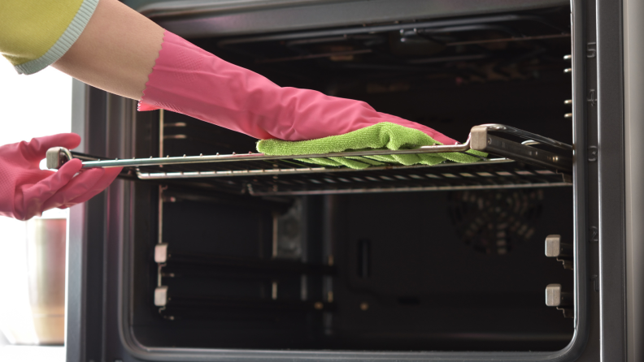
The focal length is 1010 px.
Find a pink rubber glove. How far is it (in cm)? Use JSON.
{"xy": [253, 100], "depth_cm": 86.2}
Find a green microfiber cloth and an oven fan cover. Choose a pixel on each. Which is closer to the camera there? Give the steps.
Green microfiber cloth: at (366, 143), depth ≈ 81.6 cm
Oven fan cover: at (495, 217), depth ≈ 126.5 cm
Comparison: 81.6 < 126.5
Closer: green microfiber cloth
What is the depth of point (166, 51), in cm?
85.0
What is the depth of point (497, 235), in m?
1.26
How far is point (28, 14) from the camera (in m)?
0.82
